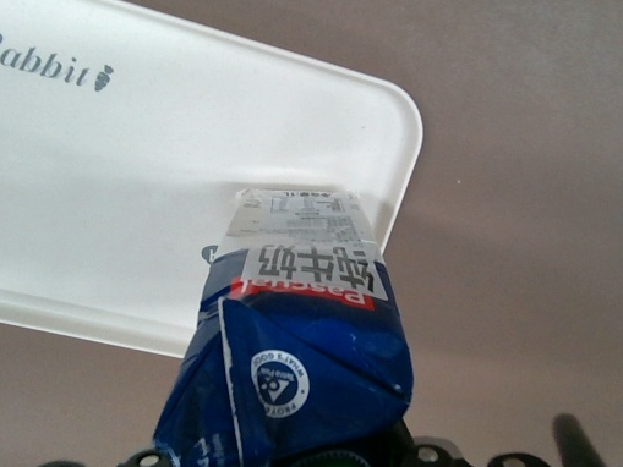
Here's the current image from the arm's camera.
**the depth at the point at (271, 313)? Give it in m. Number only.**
0.137

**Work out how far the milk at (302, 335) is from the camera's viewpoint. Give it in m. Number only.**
0.133

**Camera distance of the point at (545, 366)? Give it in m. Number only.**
0.374

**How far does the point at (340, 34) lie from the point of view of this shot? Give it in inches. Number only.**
11.1

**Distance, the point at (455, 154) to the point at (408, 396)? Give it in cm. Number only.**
21.8

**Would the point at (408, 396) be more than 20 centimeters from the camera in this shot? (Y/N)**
N

